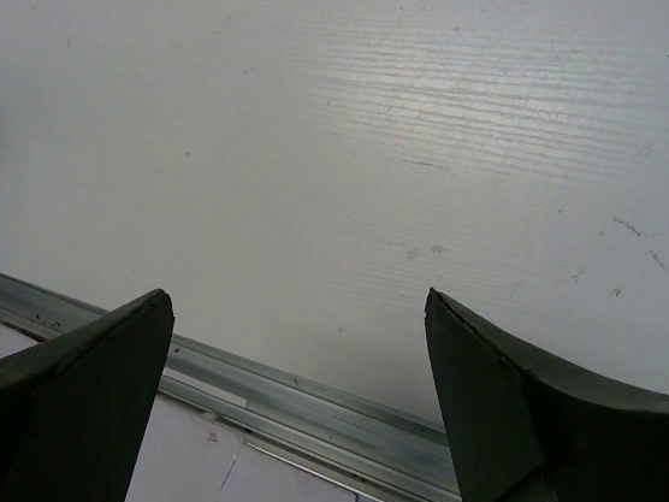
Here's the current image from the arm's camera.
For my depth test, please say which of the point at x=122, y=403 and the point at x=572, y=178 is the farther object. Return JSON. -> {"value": "point at x=572, y=178"}
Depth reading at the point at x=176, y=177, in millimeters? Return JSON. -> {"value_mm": 343}
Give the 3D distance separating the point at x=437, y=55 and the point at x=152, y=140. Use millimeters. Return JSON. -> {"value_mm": 211}
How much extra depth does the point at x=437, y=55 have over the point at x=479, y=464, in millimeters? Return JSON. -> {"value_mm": 181}
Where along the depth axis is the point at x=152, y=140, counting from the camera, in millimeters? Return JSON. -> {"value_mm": 347}
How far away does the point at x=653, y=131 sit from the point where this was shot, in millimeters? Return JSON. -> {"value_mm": 252}
